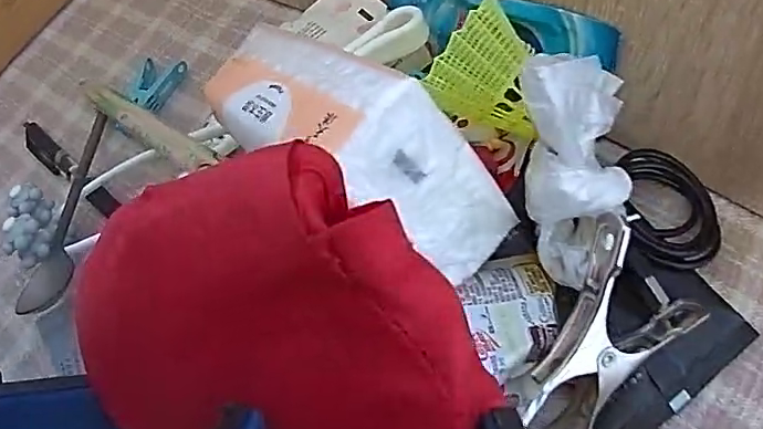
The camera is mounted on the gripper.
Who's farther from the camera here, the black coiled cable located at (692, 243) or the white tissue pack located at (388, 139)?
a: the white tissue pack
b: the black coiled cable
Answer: b: the black coiled cable
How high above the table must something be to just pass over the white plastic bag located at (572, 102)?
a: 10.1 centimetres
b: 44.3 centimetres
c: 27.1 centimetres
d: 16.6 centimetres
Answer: a: 10.1 centimetres
